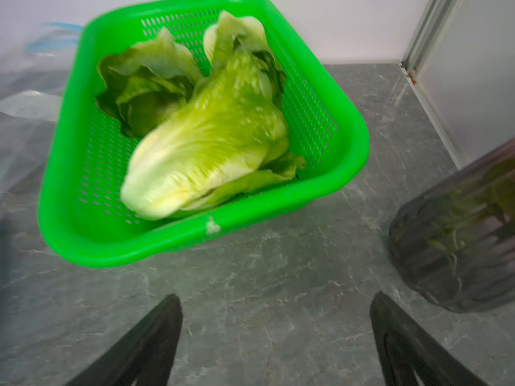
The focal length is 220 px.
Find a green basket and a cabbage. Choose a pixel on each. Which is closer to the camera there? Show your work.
Green basket: at (97, 234), depth ≈ 17.0 cm
Cabbage: at (152, 76), depth ≈ 23.7 cm
Comparison: 17.0 < 23.7
Answer: green basket
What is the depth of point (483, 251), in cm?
15.7
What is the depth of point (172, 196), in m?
0.203
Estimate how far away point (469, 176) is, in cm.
16.0
